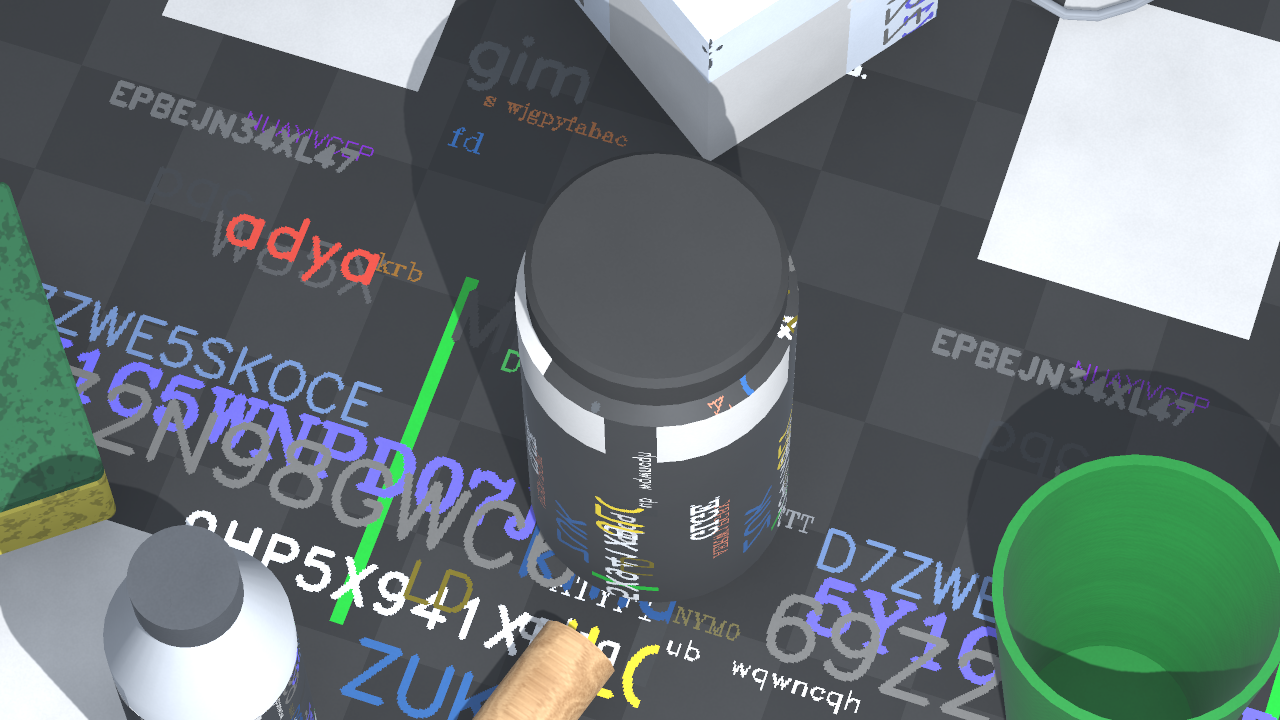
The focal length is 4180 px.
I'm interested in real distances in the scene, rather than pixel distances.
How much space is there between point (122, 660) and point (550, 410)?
0.442ft

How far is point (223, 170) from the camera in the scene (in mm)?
1306

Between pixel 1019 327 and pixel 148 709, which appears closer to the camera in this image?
pixel 148 709

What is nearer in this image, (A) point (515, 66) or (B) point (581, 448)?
(B) point (581, 448)

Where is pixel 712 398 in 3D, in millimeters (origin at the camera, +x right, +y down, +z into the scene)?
(19, 10, 1121)

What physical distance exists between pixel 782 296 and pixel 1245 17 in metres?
0.275

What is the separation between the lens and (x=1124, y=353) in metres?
1.277

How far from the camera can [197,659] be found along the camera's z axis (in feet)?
3.677

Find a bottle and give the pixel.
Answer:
(204, 634)

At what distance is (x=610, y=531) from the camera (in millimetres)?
1194

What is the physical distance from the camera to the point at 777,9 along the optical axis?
124.7 cm

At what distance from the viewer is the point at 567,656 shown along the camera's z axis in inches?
47.62

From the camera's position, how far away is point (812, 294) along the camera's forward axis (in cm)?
128.6

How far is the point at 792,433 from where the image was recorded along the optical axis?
1.266 meters

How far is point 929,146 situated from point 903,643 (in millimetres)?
166

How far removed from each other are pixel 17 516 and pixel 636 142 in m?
0.229

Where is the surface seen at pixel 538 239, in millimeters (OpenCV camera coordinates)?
(-27, -32, 1123)
